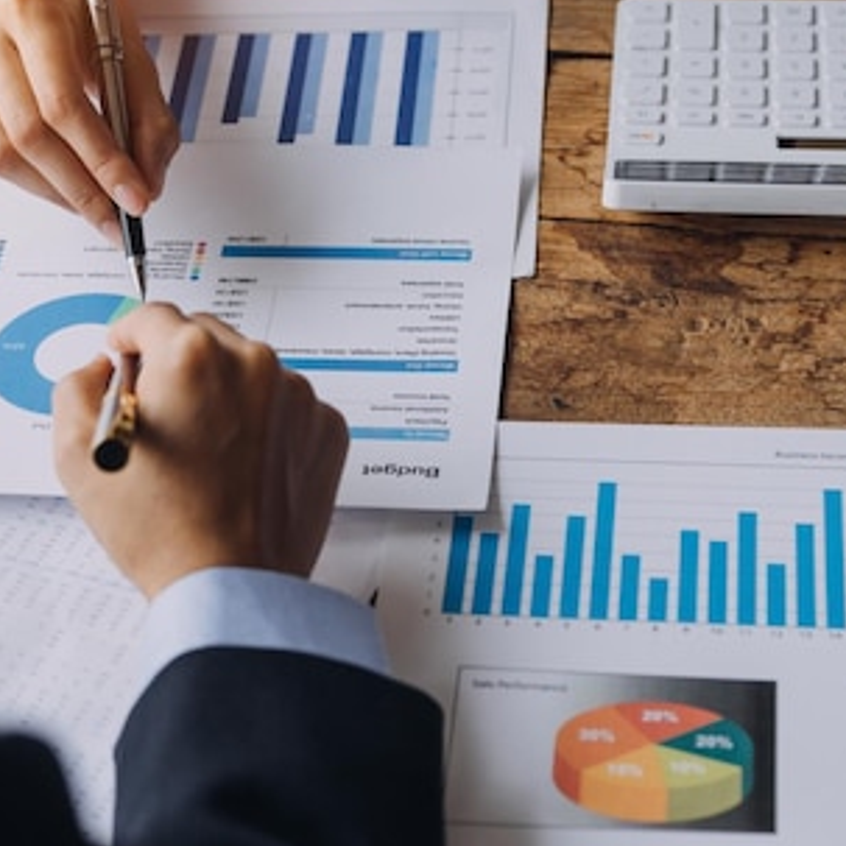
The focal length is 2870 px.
1. Work out how far the white calculator at pixel [744, 107] is from the camera's viewpoint.
Options: 207.1 centimeters | 105.9 centimeters
105.9 centimeters
2. Work out how far the white dress shirt cuff is from the camera's viewpoint.
Options: 89.9 centimeters | 157.5 centimeters
89.9 centimeters
3. Work out how far the pen at pixel [110, 60] is from the camera's viewpoint.
Options: 105.7 centimeters | 180.0 centimeters | 306.6 centimeters | 522.0 centimeters
105.7 centimeters
